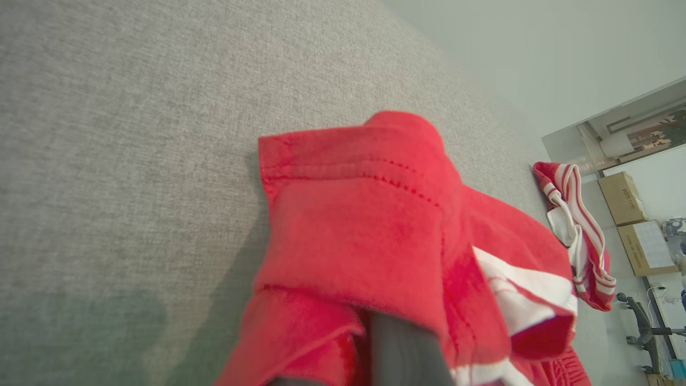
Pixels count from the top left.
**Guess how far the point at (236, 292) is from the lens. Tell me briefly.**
Maybe 0.094 m.

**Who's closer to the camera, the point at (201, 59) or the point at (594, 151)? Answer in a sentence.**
Pretty sure it's the point at (201, 59).

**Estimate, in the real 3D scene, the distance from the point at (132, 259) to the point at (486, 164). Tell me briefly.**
0.278 m or so.

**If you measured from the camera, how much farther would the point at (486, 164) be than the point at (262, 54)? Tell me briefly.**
Something like 0.125 m.

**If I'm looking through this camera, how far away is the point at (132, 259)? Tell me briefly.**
Roughly 0.080 m.

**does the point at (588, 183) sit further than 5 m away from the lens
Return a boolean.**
False

